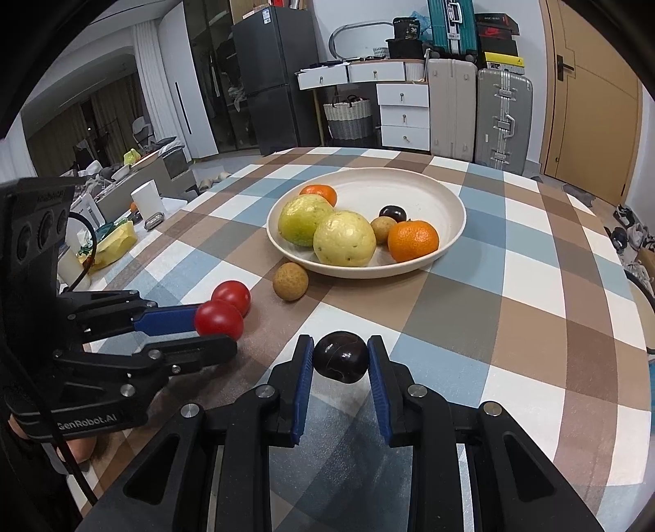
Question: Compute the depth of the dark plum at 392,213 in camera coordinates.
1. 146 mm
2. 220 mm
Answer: 2. 220 mm

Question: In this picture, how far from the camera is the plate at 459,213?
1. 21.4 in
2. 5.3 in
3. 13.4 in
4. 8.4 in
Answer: 4. 8.4 in

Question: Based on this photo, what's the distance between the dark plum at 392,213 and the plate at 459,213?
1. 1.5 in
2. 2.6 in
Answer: 2. 2.6 in

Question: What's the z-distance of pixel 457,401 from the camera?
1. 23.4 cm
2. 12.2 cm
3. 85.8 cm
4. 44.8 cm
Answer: 2. 12.2 cm

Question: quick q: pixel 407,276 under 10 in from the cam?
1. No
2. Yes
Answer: 2. Yes

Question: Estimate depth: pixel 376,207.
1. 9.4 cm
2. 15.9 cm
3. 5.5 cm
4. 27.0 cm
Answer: 4. 27.0 cm

